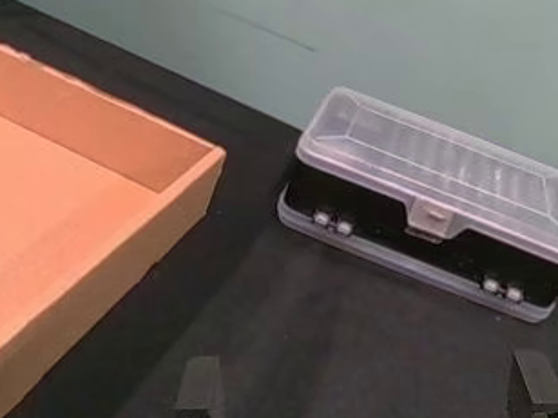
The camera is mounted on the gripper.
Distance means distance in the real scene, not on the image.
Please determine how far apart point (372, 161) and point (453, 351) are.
~10.1 centimetres
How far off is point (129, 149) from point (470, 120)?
~43.3 centimetres
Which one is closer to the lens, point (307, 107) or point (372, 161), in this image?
point (372, 161)
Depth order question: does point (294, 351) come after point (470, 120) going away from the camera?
no
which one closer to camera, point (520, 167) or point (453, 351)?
point (453, 351)
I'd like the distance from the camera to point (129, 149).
~36.8 centimetres
